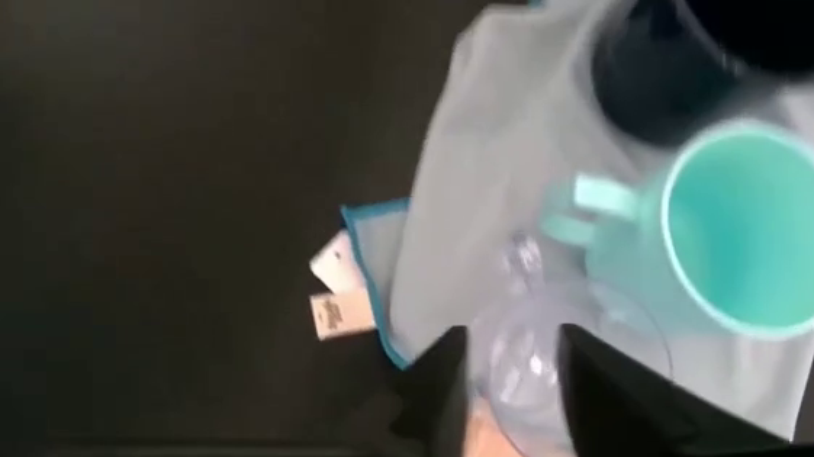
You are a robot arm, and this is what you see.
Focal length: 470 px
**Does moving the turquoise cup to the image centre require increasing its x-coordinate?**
No

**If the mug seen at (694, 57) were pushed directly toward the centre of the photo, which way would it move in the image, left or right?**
Left

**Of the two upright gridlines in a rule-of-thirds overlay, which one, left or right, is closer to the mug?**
Right

